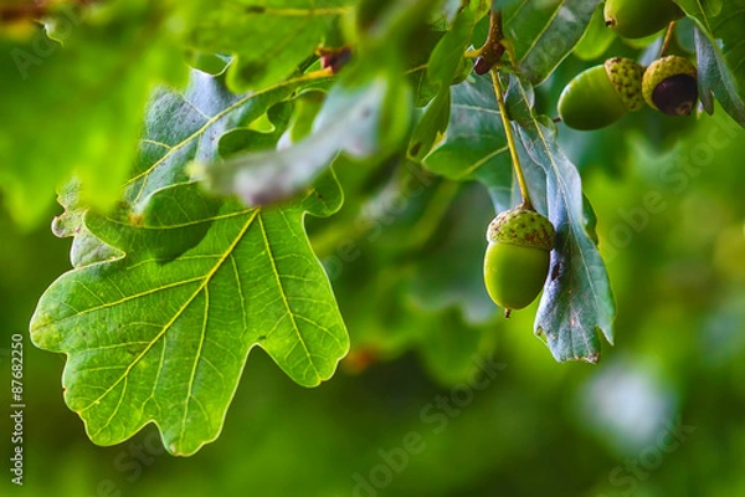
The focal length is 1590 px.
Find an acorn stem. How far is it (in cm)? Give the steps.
Position in the image: (510, 141)
Opposite edges: (492, 68), (529, 209)
Span in the image = √((529 - 492)² + (209 - 68)²) = 146 px
Actual span ≈ 3.6 cm
Depth = focal length × actual span / span in the image = 1590 × 3.6 / 146 = 39.2 cm
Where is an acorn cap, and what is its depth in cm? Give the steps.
Position in the image: (522, 229)
Opposite edges: (489, 225), (555, 234)
Span in the image = √((555 - 489)² + (234 - 225)²) = 67 px
Actual span ≈ 1.6 cm
Depth = focal length × actual span / span in the image = 1590 × 1.6 / 67 = 38.0 cm
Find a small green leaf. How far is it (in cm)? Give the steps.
Position in the image: (573, 251)
Opposite edges: (523, 82), (587, 360)
Span in the image = √((587 - 523)² + (360 - 82)²) = 285 px
Actual span ≈ 6.8 cm
Depth = focal length × actual span / span in the image = 1590 × 6.8 / 285 = 37.9 cm
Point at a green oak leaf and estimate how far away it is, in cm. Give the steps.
Position in the image: (188, 285)
Opposite edges: (117, 441), (266, 91)
Span in the image = √((266 - 117)² + (441 - 91)²) = 380 px
Actual span ≈ 10.2 cm
Depth = focal length × actual span / span in the image = 1590 × 10.2 / 380 = 42.7 cm
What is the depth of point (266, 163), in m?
0.290
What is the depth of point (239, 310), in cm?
43.3
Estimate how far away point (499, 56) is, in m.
0.382
